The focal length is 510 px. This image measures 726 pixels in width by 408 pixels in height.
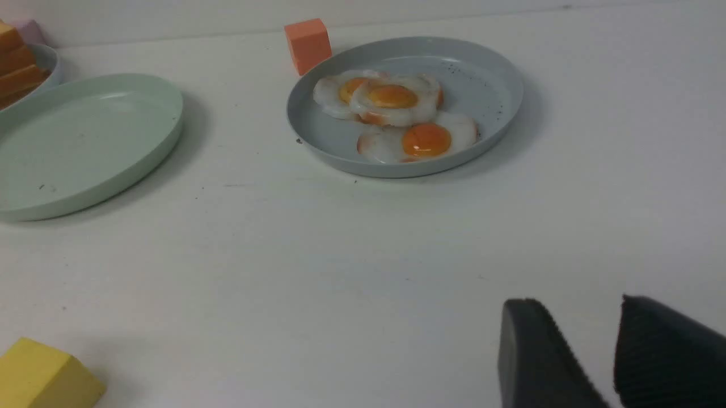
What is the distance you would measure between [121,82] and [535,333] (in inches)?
19.55

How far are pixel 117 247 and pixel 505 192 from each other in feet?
0.86

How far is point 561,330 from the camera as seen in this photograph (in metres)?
0.26

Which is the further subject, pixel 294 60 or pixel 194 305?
pixel 294 60

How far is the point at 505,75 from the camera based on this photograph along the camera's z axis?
1.412ft

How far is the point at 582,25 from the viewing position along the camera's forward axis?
50.0 cm

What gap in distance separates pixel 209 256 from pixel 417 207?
5.47 inches

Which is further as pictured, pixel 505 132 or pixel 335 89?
pixel 335 89

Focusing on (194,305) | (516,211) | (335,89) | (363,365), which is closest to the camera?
(363,365)

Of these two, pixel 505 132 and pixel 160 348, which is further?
pixel 505 132

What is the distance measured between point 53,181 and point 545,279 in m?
0.37

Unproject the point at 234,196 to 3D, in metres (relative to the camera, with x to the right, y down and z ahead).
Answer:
(-0.100, -0.012, 0.371)

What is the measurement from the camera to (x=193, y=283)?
315 mm

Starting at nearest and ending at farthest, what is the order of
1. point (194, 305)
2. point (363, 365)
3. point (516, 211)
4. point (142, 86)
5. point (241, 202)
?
1. point (363, 365)
2. point (194, 305)
3. point (516, 211)
4. point (241, 202)
5. point (142, 86)

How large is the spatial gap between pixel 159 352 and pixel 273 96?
264 millimetres

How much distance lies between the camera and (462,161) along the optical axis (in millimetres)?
360

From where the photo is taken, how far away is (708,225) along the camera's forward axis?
1.000ft

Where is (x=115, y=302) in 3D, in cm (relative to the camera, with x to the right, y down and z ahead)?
(-15.5, 5.4, 31.0)

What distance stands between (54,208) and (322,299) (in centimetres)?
21.1

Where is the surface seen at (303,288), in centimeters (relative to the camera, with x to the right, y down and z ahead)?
(-4.1, 4.5, 30.3)

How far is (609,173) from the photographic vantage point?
345mm

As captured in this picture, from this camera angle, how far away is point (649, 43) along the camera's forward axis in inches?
18.22

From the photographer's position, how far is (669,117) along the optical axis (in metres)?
0.38
